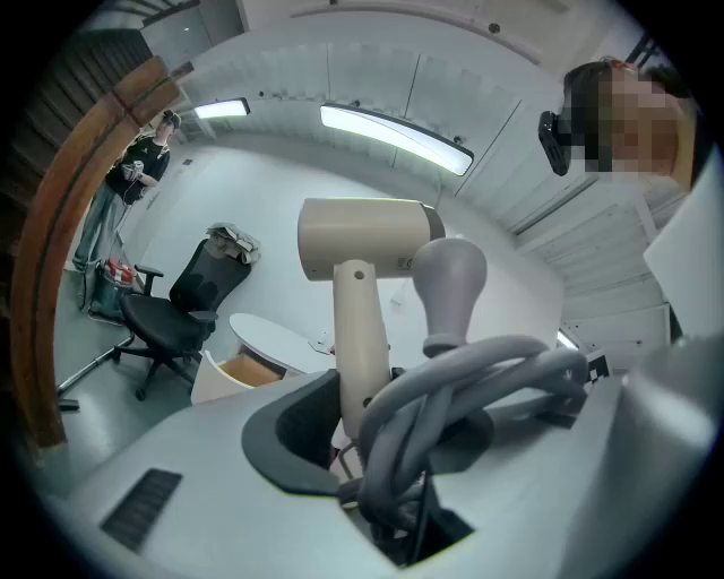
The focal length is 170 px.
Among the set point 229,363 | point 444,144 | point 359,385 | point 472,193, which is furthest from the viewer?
point 472,193

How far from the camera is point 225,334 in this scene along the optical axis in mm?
1119

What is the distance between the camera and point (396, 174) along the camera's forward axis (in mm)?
1508

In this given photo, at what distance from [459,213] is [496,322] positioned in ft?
3.57

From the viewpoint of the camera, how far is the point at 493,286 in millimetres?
1344

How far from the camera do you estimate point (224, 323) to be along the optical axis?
1.13 meters

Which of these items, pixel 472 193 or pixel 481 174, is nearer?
pixel 481 174

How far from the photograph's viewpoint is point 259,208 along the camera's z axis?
1.36 meters

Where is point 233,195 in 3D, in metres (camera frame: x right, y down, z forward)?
(-1.358, -0.970, 1.395)

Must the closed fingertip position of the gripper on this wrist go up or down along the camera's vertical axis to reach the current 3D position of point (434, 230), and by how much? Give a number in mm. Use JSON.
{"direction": "up", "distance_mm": 99}

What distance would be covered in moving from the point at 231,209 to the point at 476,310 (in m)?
2.47

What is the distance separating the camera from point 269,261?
125.7 centimetres

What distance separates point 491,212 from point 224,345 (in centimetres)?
276.4

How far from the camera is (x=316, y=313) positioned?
119.3 cm

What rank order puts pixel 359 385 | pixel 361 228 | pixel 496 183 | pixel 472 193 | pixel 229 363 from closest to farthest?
1. pixel 359 385
2. pixel 361 228
3. pixel 229 363
4. pixel 496 183
5. pixel 472 193

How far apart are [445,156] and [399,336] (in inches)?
50.90

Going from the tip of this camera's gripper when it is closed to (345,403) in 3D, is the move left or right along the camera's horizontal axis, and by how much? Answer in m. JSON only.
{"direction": "left", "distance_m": 0.019}

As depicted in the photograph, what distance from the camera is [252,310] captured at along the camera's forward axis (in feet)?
3.84

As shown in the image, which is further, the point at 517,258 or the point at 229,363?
the point at 517,258

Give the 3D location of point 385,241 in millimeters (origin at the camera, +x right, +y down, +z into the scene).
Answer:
(15, -33, 118)

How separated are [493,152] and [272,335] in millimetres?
2034

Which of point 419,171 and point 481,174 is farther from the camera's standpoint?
point 419,171

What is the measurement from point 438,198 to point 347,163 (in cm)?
97.5

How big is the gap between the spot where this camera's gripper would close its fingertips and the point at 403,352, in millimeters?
1161

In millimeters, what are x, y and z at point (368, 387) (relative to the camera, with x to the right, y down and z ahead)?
(3, 58, 92)

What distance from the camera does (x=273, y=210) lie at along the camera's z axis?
4.452ft

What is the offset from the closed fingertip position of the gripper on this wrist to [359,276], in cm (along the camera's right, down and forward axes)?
(-1.1, -6.1, 0.7)
